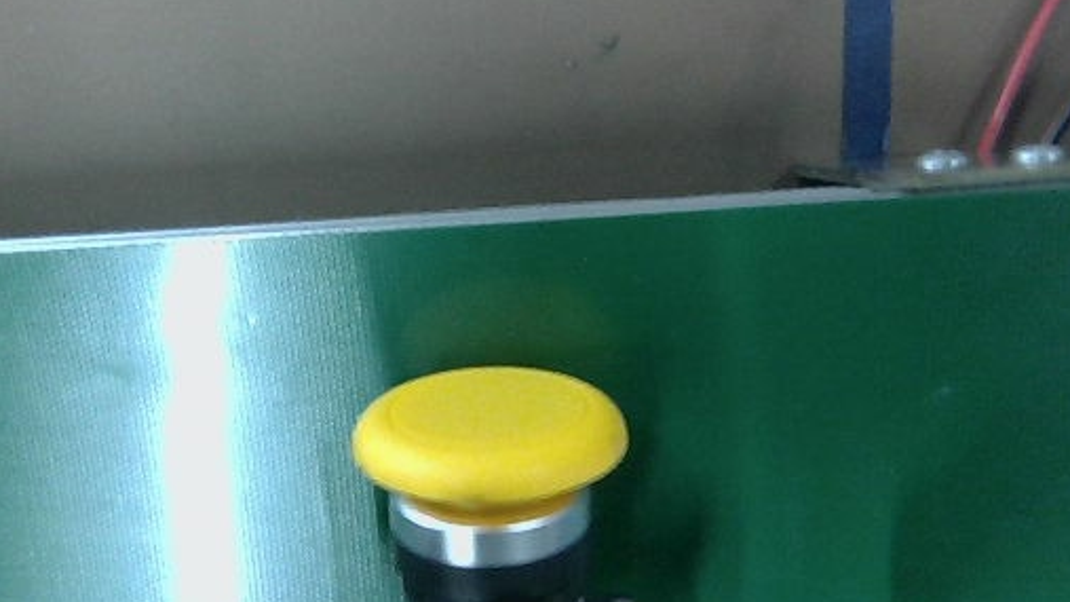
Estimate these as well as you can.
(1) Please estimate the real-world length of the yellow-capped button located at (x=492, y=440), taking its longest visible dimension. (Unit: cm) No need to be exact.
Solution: Approximately 4 cm
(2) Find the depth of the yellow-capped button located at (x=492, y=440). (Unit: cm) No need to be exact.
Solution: Approximately 14 cm
